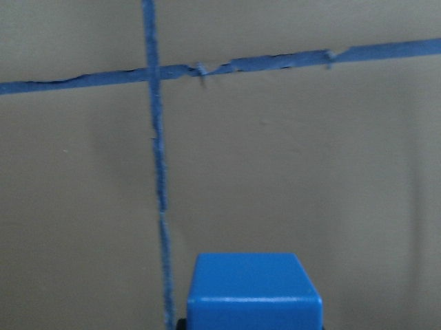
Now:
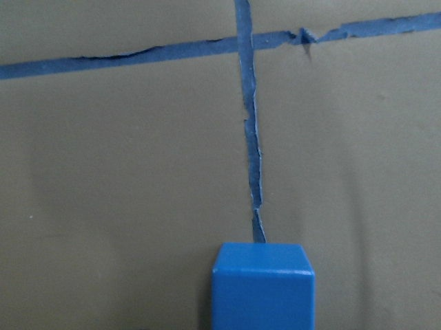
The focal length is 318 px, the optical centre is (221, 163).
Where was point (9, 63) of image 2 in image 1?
out of view
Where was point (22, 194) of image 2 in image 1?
out of view
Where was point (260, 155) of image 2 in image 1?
[165, 168]
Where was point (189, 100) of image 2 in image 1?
[110, 119]
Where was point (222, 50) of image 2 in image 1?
[135, 79]
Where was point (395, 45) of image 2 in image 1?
[276, 78]
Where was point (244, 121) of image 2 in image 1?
[152, 139]
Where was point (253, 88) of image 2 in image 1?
[158, 112]
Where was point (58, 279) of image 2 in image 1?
[16, 256]
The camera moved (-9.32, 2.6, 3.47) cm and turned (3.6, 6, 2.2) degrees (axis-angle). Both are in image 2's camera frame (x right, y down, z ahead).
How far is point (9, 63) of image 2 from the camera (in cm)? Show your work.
In image 1: out of view, so can't triangulate
Estimated depth ≈ 21.8 cm
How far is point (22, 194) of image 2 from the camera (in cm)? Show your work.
In image 1: out of view, so can't triangulate
Estimated depth ≈ 22.0 cm
